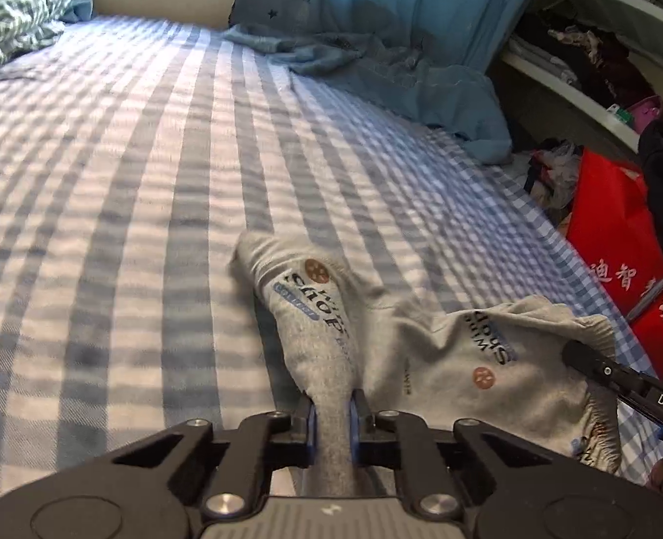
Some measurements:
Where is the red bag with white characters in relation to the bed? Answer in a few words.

next to the bed, on the right

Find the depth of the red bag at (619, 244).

54.7 cm

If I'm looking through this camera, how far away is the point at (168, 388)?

17.9 cm

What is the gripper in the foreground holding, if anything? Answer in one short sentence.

It is holding a light grey piece of fabric with printed lettering on it.

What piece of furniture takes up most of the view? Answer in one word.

bed

